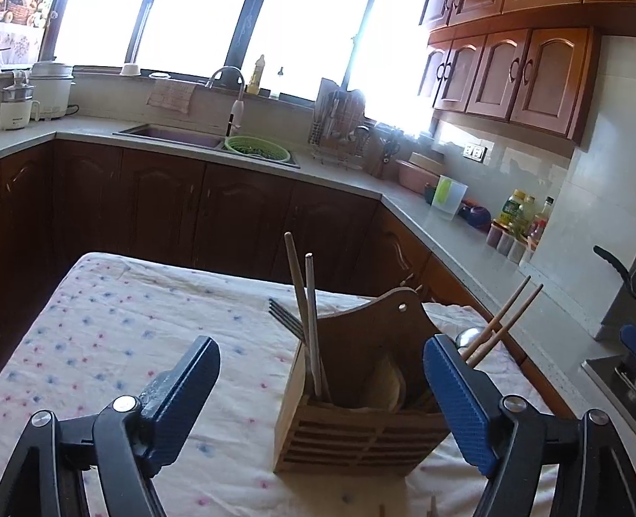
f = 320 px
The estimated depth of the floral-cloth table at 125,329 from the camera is 0.347 meters.
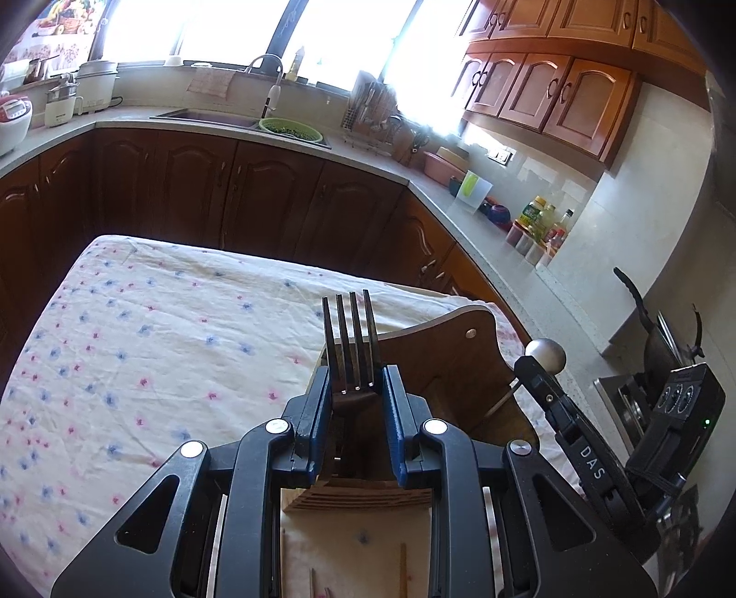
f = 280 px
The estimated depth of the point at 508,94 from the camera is 0.867 meters.
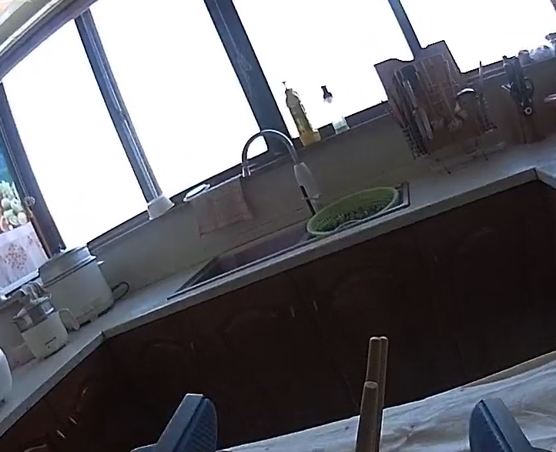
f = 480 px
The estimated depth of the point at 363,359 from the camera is 1.298 meters.
